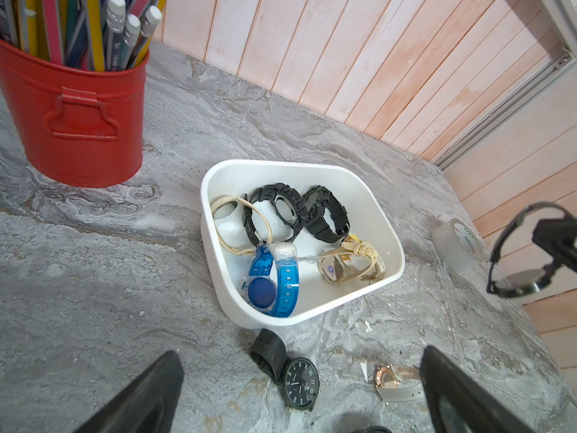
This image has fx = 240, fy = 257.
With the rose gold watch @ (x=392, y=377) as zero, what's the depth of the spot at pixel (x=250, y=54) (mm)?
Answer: 190 millimetres
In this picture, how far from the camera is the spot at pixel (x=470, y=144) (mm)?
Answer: 696 millimetres
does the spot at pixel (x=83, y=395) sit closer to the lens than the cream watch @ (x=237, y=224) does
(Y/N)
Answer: Y
